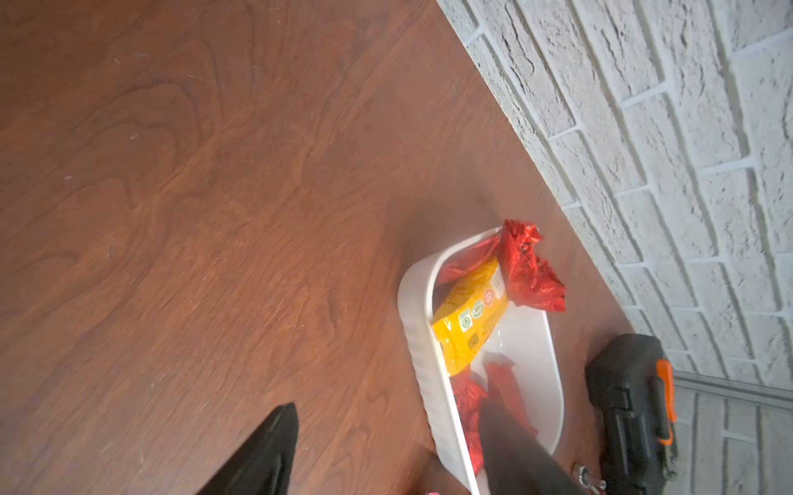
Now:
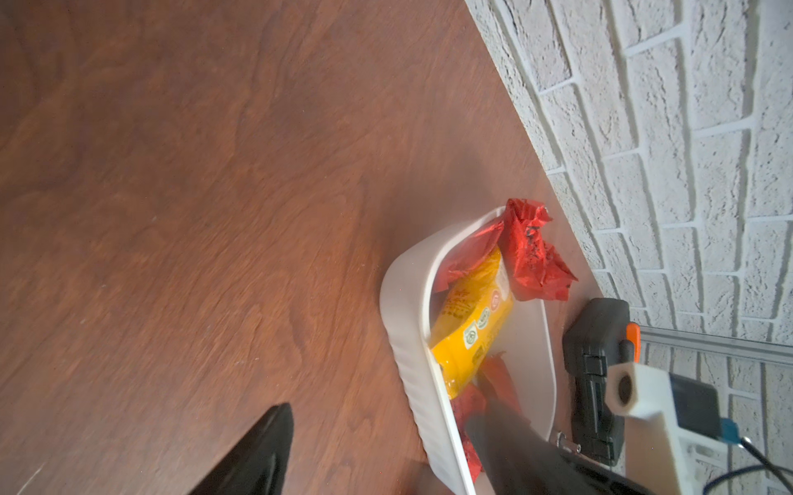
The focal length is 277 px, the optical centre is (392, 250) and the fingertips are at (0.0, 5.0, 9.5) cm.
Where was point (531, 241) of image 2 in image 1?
[525, 254]
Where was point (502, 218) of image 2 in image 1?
[498, 234]
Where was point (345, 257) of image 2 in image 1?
[372, 260]
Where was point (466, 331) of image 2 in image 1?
[462, 316]
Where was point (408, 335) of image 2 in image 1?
[417, 322]
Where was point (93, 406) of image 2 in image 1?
[202, 335]
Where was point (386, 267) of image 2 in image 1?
[403, 272]
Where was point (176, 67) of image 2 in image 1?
[271, 126]
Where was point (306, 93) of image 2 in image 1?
[351, 141]
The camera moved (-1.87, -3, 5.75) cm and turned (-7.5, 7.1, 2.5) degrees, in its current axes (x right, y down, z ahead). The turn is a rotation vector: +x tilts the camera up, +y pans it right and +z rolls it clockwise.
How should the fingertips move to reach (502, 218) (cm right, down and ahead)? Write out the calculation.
Match in image 1: (498, 234)
Lens distortion: small
Corrected for the turn = (498, 234) rotated by (7.5, -7.1, -2.5) degrees = (460, 195)
Disparity in x = 460 − 502 = -42 px
Pixels from centre = 460 − 392 = 68 px
Depth = (focal length × move right − pixels from centre × move ahead) ÷ disparity = (277 × (-1.87) − 68 × 5.75) ÷ (-42) = (-517.99 − 391) ÷ (-42) = -908.99 ÷ (-42) = 21.6 cm
Right of the camera ≈ 8.5 cm
Down from the camera ≈ -2.3 cm
From the fingertips = (right, down, depth) − fingertips = (8.5, -2.3, 21.6) − (0.0, 5.0, 9.5) = (8.5, -7.3, 12.1) cm
If I closed now, would that point be between the fingertips? no
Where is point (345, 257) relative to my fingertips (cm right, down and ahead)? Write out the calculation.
Match in image 1: (372, 260)
Lens distortion: small
Corrected for the turn = (372, 260) rotated by (7.5, -7.1, -2.5) degrees = (336, 225)
Disparity in y = 225 − 257 = -32 px
Pixels from centre = 225 − 250 = -25 px
Depth = (focal length × move down − pixels from centre × move ahead) ÷ disparity = (277 × (-3) − (-25) × 5.75) ÷ (-32) = (-831 − (-143.75)) ÷ (-32) = -687.25 ÷ (-32) = 21.5 cm
Right of the camera = (x − centre x) × depth ÷ focal length = (345 − 392) × 21.5 ÷ 277 = -3.6 cm
Down from the camera = (y − centre y) × depth ÷ focal length = (257 − 250) × 21.5 ÷ 277 = 0.5 cm
From the fingertips = (right, down, depth) − fingertips = (-3.6, 0.5, 21.5) − (0.0, 5.0, 9.5) = (-3.6, -4.5, 12.0) cm
If I closed now, would that point be between the fingertips? no
